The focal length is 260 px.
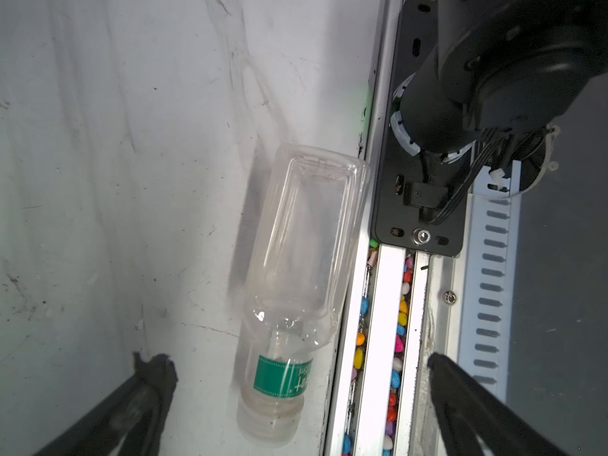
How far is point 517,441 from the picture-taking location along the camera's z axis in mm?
61

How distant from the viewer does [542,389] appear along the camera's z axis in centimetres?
19.8

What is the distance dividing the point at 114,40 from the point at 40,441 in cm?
28.2

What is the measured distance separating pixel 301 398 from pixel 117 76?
10.26 inches

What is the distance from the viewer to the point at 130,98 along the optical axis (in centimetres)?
20.2

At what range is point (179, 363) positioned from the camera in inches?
7.33

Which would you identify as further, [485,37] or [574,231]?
[574,231]

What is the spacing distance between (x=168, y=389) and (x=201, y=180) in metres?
0.14

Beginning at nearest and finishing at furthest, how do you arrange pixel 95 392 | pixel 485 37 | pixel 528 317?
1. pixel 485 37
2. pixel 95 392
3. pixel 528 317

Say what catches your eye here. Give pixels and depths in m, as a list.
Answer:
- metal rail [387, 308]: 0.200 m

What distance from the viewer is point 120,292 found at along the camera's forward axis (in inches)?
7.43

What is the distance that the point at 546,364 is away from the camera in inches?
7.88

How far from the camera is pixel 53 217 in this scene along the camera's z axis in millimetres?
191

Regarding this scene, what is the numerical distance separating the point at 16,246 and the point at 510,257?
0.38m

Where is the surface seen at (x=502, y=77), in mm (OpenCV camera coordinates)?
(75, -53, 95)

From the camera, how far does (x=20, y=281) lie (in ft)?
0.61

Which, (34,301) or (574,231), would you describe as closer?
(34,301)

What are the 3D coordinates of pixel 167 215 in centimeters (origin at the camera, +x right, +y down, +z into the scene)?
(-10.4, -0.9, 19.5)
